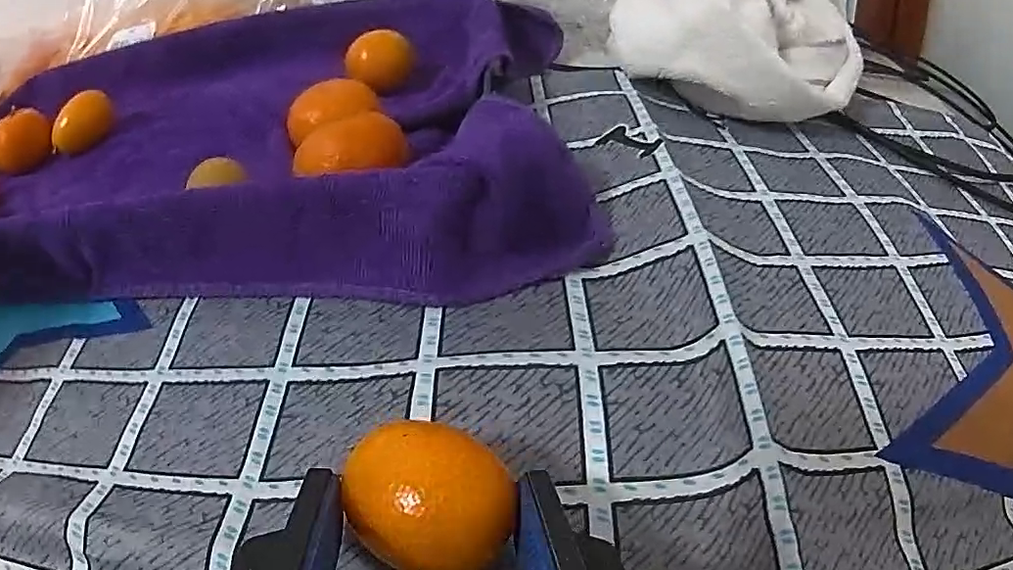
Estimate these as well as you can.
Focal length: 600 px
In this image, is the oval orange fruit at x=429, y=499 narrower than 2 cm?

Nope.

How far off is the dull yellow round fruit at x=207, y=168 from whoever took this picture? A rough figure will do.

21 cm.

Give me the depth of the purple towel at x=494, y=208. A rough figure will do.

17 cm.

